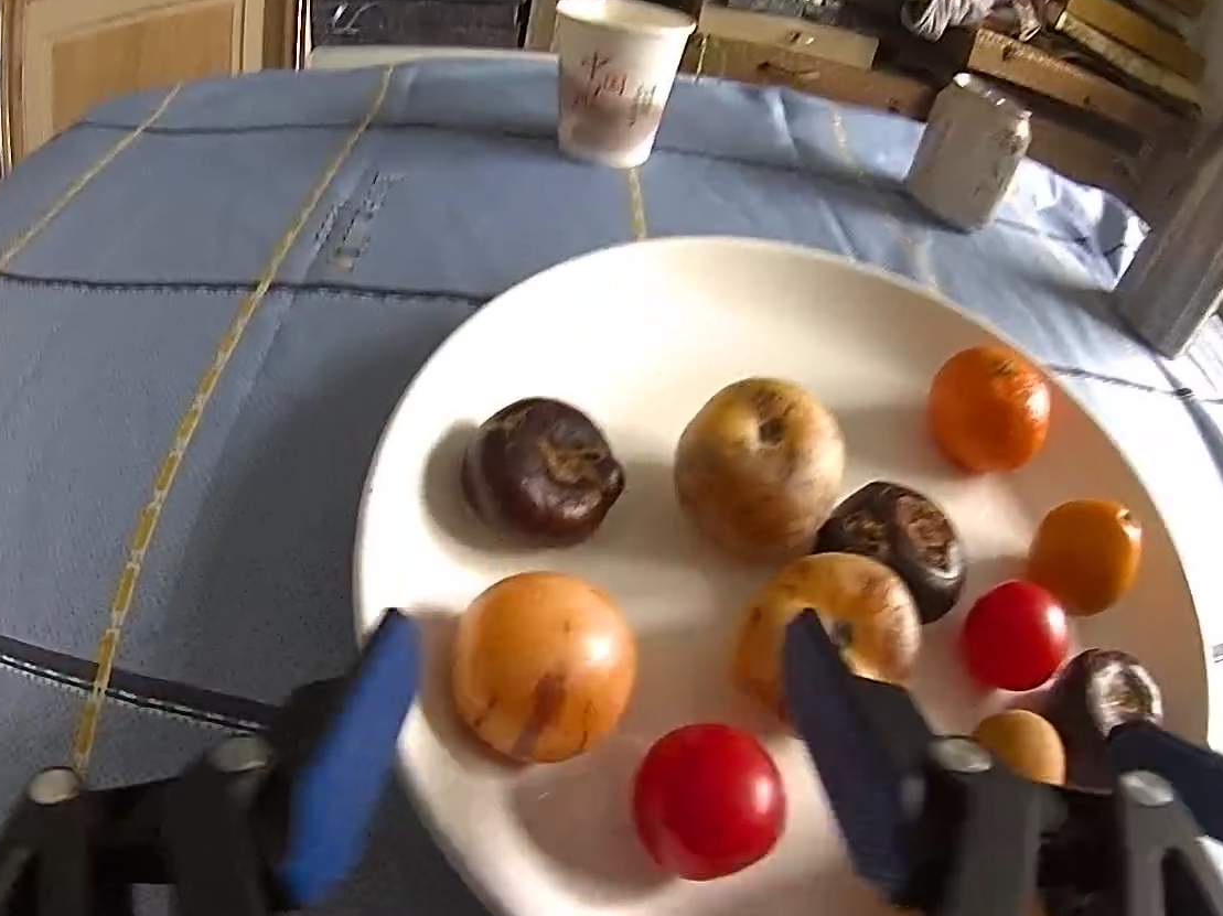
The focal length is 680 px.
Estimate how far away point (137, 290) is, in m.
0.23
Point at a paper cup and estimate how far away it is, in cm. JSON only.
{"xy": [618, 51], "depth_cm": 29.2}
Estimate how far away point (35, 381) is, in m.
0.19
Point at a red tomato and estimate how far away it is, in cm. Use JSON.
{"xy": [709, 797], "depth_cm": 11.2}
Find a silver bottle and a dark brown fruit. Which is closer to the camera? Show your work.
Silver bottle: at (1162, 300), depth ≈ 31.9 cm
Dark brown fruit: at (544, 478), depth ≈ 16.3 cm
Compare the depths: 16.3 < 31.9
Closer to the camera: dark brown fruit
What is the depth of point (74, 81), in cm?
78.2
